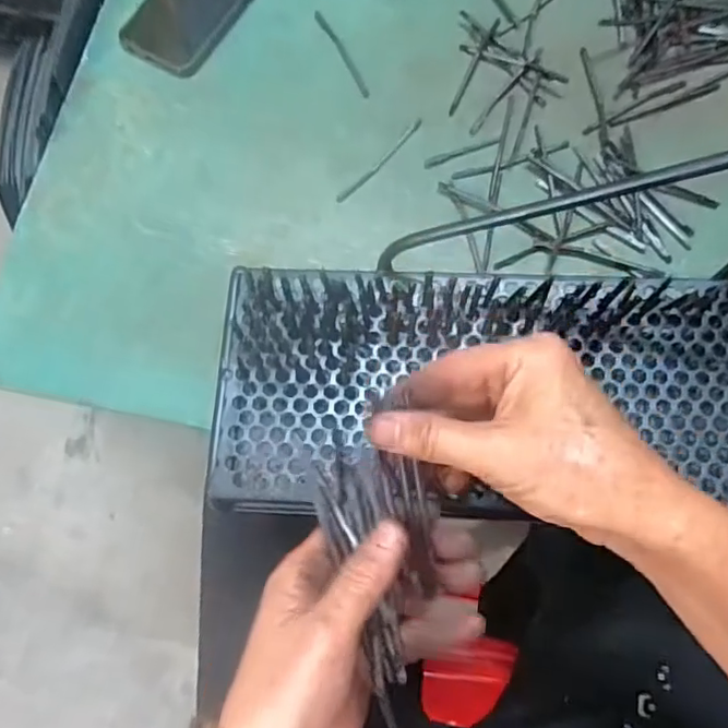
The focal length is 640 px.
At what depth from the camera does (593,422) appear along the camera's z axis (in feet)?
0.825

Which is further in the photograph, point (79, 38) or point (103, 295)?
point (79, 38)

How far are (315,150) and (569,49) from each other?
0.757 ft

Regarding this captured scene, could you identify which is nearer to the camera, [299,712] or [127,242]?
[299,712]

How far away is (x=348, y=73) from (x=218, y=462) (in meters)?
0.360

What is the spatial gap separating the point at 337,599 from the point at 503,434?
0.321ft

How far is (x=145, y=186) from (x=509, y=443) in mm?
382

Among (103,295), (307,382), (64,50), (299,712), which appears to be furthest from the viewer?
(64,50)

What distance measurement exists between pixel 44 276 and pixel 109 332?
0.076 m

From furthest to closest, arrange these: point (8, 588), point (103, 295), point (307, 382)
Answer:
point (8, 588)
point (103, 295)
point (307, 382)

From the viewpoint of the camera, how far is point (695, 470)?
1.151 feet

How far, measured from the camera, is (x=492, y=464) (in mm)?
265

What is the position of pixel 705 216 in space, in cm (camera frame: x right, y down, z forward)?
(25.9, -11.2, 48.8)

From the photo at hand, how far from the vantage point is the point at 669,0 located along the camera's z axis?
549mm

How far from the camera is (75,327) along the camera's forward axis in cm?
46.8

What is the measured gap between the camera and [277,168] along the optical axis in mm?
513

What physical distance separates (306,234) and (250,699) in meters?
0.333

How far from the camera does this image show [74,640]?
1001mm

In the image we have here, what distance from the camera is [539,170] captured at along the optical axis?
0.503 metres

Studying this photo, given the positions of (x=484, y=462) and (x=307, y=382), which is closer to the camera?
(x=484, y=462)

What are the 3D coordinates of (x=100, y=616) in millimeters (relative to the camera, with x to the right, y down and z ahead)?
(-419, 401, 1010)

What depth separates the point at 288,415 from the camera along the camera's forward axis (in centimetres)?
36.2

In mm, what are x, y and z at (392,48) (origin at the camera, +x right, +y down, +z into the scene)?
(24, -270, 546)
